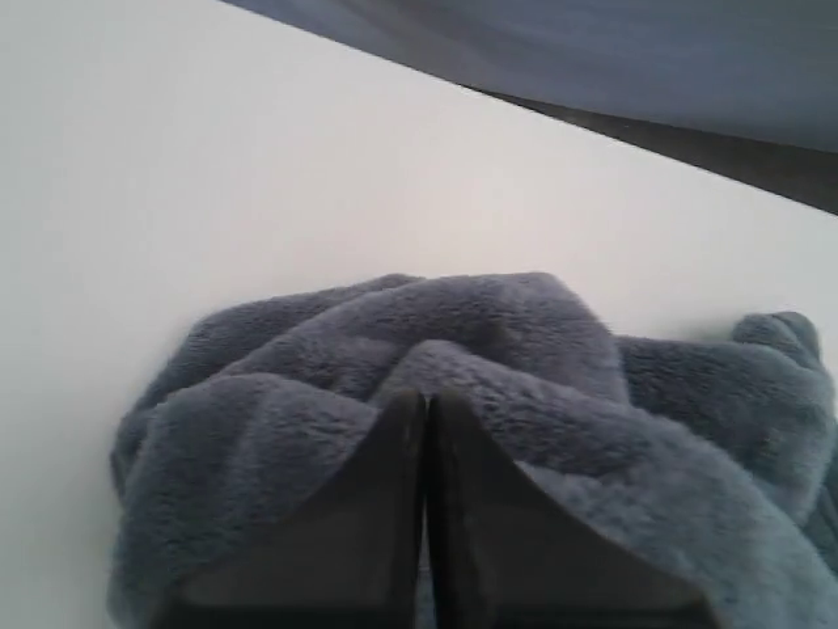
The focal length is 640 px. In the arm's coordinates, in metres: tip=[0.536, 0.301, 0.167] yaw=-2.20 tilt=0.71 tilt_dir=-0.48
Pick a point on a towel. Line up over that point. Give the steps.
Towel: at (690, 451)
Where the gripper would land: (460, 500)
Error right in the picture ≈ 0.056 m
Error up in the picture ≈ 0.008 m
Picture right, in the arm's axes = (cos(yaw), sin(yaw)) = (cos(-2.20), sin(-2.20)) = (-0.589, -0.808)
Picture up, in the arm's axes = (-sin(yaw), cos(yaw)) = (0.808, -0.589)
Move = error right × picture right + error up × picture up = 0.056 × (-0.589, -0.808) + 0.008 × (0.808, -0.589) = (-0.027, -0.050) m
New position = tip + move = (0.536, 0.301) + (-0.027, -0.050) = (0.509, 0.251) m
Length of the move = √((-0.027)² + (-0.050)²) = 0.057 m
Already lined up (within 0.02 m)? 0.057 ≥ 0.02, so no
